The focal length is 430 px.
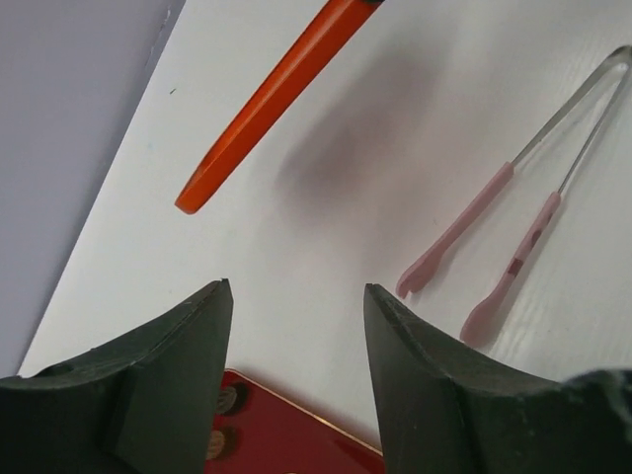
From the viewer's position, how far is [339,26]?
0.630 feet

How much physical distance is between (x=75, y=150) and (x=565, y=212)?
617 millimetres

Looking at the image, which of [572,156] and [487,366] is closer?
[487,366]

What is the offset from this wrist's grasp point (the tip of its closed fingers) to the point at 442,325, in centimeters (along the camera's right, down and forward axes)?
(10.2, 4.9, 17.5)

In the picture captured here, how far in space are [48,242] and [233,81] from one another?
0.359 m

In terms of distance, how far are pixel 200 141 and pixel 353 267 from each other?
278mm

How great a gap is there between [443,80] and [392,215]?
13.0cm

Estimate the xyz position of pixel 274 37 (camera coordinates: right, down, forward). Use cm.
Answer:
(-5.1, -24.1, 51.7)

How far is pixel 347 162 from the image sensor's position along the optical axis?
1.349 feet

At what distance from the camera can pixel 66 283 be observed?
61.2 cm

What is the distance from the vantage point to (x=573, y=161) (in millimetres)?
308

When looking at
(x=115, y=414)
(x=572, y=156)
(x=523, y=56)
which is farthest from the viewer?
(x=523, y=56)

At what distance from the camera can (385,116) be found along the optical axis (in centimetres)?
40.2

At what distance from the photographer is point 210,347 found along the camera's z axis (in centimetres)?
12.1

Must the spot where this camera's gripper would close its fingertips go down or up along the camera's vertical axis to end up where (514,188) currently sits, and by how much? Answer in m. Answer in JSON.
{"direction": "up", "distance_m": 0.055}

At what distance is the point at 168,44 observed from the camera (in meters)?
0.640

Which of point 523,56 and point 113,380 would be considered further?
point 523,56

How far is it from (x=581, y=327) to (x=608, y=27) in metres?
0.225

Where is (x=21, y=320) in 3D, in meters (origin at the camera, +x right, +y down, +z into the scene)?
(-0.428, 0.121, 0.611)

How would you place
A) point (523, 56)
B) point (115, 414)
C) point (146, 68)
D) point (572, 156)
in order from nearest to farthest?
1. point (115, 414)
2. point (572, 156)
3. point (523, 56)
4. point (146, 68)

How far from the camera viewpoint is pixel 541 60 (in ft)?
1.116

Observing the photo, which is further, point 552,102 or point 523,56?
point 523,56

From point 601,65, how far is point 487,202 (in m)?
0.127

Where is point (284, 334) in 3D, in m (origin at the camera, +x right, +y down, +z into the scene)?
(-0.029, 0.090, 0.395)

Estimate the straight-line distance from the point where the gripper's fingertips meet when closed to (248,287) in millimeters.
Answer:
293

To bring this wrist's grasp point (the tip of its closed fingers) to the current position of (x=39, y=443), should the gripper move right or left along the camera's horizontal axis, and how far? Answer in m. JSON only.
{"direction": "left", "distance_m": 0.028}

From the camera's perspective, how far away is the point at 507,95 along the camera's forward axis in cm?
34.7
